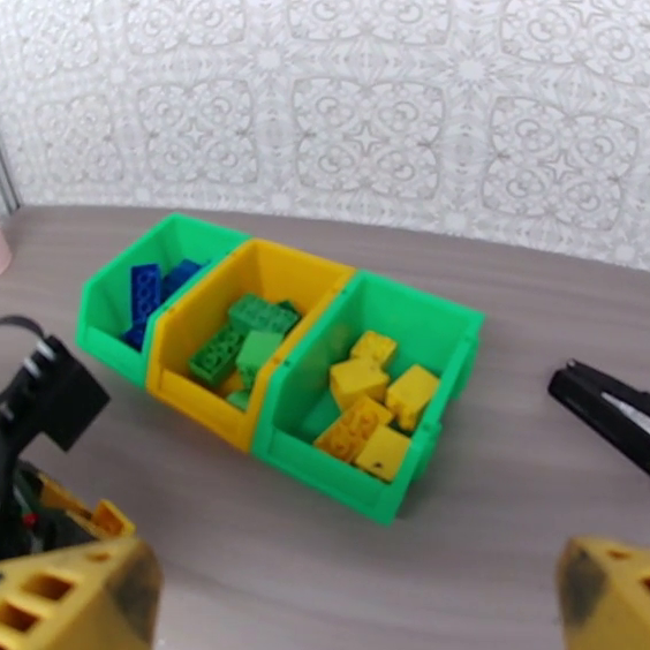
[request] From the camera's view, which of the two is not the leftmost: the black stapler or the yellow brick at <410, 393>?
[reply] the black stapler
[request] A vertical line sweeps across the photo from right to left. Which does it reach last, the yellow brick at <410, 393> or the black stapler?
[reply] the yellow brick
[request] Does the part of the green bin at <436, 333> fall inside the left half of the frame?
[reply] no
